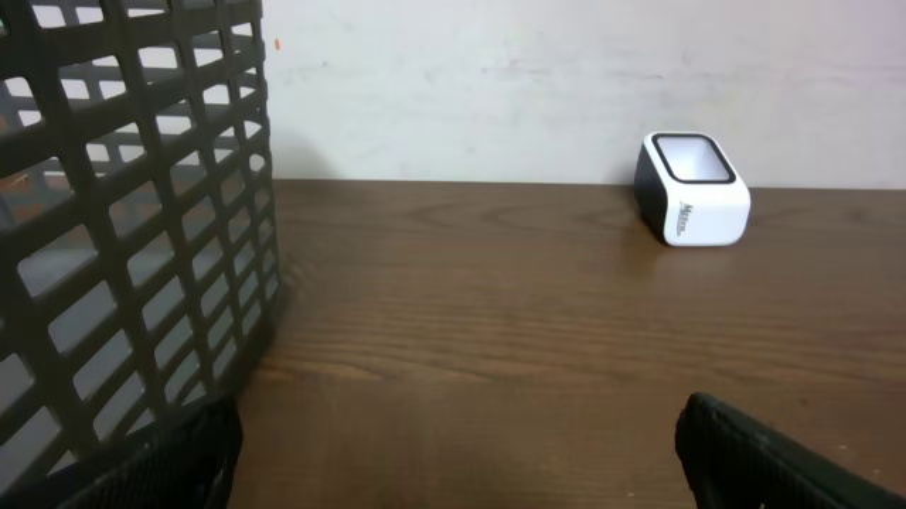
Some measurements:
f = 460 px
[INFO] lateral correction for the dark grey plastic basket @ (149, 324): left
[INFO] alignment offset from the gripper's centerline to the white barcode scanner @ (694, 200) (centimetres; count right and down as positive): +24, +8
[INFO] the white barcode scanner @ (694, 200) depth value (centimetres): 46
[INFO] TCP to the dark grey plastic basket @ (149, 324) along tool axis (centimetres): 10
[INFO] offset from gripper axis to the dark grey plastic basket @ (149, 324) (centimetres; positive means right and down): -14, +5
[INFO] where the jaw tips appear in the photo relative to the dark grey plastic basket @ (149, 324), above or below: below
